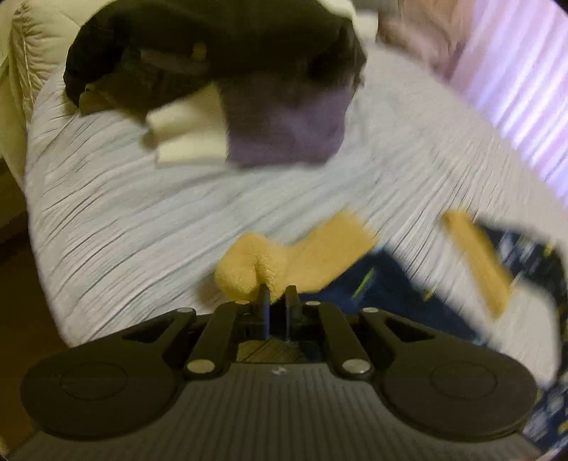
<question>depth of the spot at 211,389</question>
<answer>57 millimeters</answer>
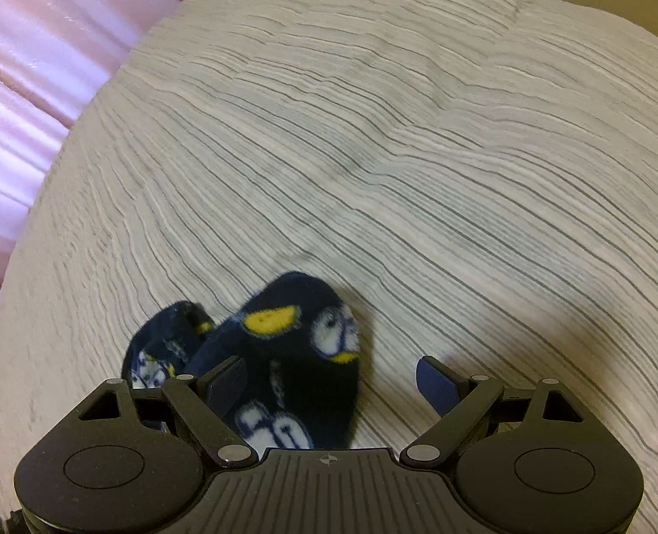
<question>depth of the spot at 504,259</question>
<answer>174 millimeters</answer>
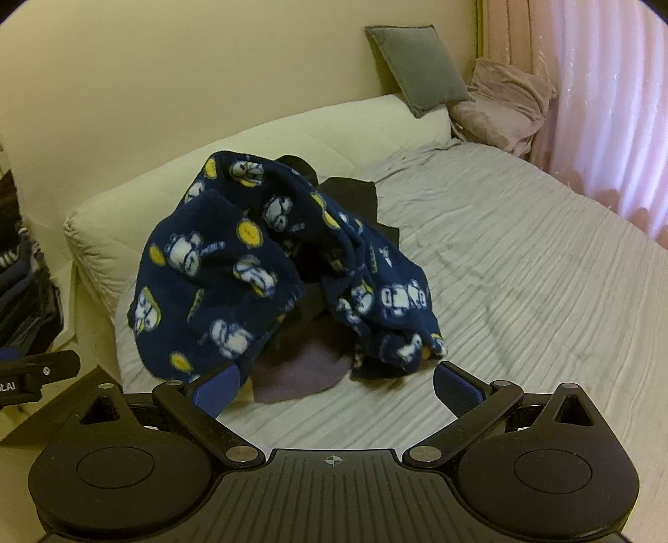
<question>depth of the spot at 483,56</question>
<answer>1221 millimeters</answer>
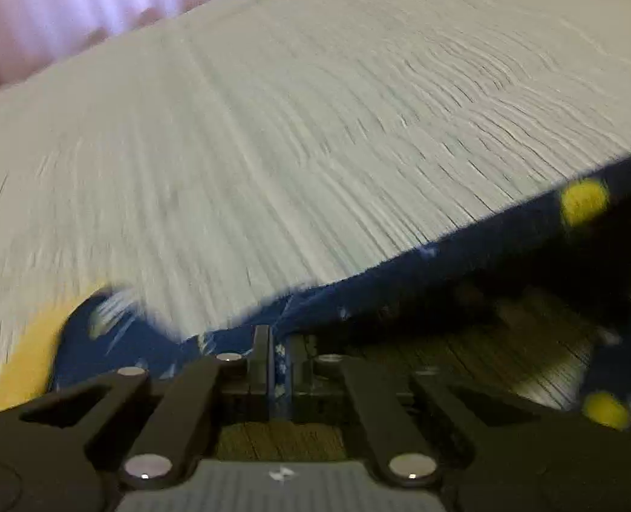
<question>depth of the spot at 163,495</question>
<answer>58 millimeters</answer>
